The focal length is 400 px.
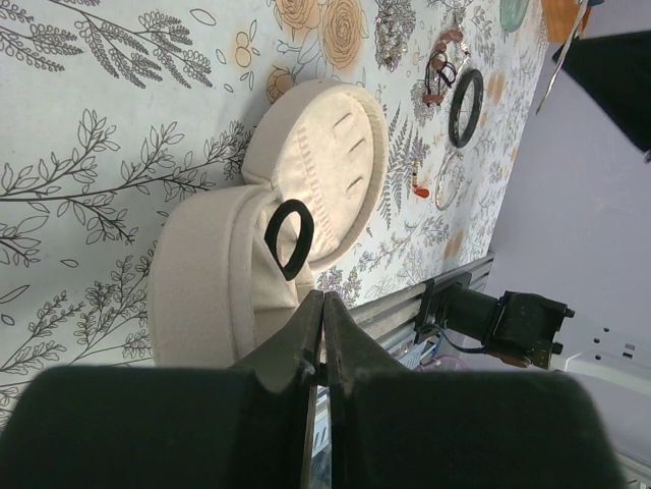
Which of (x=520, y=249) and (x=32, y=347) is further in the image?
(x=520, y=249)

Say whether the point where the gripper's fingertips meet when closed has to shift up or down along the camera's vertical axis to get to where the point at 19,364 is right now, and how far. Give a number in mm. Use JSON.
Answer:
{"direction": "down", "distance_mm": 19}

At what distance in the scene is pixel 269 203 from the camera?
0.15 meters

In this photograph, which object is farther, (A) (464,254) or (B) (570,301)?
(B) (570,301)

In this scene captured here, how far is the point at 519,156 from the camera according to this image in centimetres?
76.0

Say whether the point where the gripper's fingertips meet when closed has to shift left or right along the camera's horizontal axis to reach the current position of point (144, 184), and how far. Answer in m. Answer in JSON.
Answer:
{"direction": "left", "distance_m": 0.064}

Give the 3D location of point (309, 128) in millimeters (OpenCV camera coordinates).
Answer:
(-9, -57, 186)

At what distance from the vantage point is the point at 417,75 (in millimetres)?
300

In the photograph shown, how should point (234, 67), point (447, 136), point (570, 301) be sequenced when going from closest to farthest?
point (234, 67)
point (447, 136)
point (570, 301)

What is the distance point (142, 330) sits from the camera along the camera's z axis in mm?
164

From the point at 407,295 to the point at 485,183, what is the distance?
0.26m

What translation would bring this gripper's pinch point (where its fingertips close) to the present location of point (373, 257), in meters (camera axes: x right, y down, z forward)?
(0.042, -0.012, 0.183)

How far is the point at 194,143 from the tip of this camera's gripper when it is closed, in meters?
0.08

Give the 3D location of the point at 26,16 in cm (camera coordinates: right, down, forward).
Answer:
(-8.0, -6.2, 10.5)

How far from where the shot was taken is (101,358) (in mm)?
152

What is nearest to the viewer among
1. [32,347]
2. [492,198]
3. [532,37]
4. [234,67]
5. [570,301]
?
[32,347]

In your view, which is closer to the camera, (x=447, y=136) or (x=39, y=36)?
(x=39, y=36)

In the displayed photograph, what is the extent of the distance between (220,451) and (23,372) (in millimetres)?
138

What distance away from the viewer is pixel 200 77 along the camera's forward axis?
15.2 cm

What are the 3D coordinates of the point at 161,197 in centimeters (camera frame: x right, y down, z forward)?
(-6.5, -2.0, 15.3)

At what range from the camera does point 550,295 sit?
77.7 centimetres

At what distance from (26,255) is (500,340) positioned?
1.607 ft

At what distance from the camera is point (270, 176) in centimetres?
16.3

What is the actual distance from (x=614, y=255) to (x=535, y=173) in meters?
0.20

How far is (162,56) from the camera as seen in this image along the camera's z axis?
13.7 centimetres

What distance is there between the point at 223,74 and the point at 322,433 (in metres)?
0.30

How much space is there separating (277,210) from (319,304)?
0.164 ft
